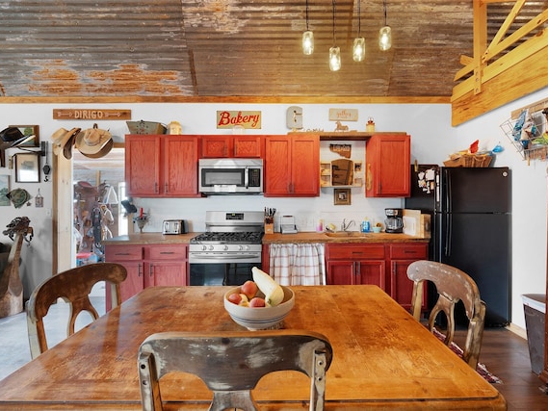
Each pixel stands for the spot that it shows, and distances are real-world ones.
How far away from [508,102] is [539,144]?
2.04 ft

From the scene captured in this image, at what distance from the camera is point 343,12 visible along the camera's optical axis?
328 centimetres

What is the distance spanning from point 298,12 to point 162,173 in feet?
8.18

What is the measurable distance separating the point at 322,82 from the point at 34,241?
4.46 m

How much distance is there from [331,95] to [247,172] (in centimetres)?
161

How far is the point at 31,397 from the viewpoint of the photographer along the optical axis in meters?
0.78

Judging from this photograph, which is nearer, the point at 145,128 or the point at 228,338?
the point at 228,338

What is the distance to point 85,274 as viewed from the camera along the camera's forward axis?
4.82 feet

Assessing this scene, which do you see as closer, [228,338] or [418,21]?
[228,338]

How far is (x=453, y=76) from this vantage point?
380 centimetres

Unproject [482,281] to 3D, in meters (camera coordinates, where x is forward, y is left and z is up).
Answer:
(3.10, -2.25, -0.82)

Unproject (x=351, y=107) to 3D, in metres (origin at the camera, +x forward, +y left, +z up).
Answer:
(4.08, -1.08, 1.37)

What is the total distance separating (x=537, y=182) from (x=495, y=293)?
122 cm

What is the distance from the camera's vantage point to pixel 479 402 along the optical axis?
729 mm

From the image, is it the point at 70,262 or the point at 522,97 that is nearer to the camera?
the point at 522,97

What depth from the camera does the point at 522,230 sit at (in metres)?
2.99

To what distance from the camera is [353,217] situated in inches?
161

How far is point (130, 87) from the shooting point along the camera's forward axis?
4003 millimetres

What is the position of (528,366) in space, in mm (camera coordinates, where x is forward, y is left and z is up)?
(2362, -2099, -1327)

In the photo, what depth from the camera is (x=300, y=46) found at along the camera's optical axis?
3595 millimetres

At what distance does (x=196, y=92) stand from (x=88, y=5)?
4.65ft

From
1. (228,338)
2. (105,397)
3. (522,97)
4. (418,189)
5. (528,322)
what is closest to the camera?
(228,338)

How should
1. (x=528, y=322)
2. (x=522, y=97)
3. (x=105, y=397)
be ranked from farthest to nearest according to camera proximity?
(x=522, y=97)
(x=528, y=322)
(x=105, y=397)
